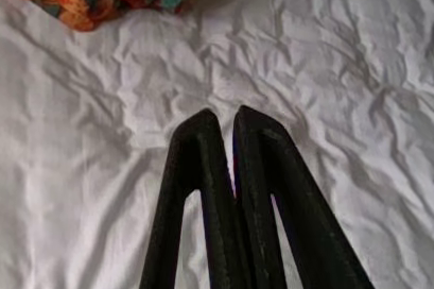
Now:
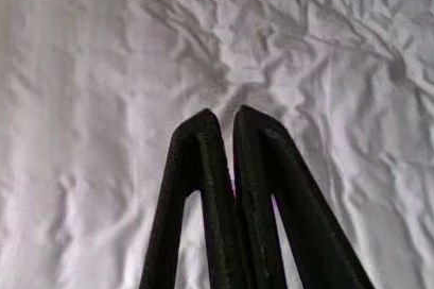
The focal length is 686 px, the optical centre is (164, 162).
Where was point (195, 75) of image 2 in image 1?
[97, 143]
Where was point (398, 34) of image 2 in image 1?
[301, 93]
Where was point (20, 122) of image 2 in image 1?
out of view
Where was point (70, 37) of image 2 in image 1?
out of view
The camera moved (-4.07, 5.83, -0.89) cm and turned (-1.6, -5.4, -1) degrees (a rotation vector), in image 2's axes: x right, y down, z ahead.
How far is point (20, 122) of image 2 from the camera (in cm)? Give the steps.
In image 1: out of view, so can't triangulate
Depth ~ 77.5 cm
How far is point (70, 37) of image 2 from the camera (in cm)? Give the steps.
In image 1: out of view, so can't triangulate
Depth ~ 86.1 cm
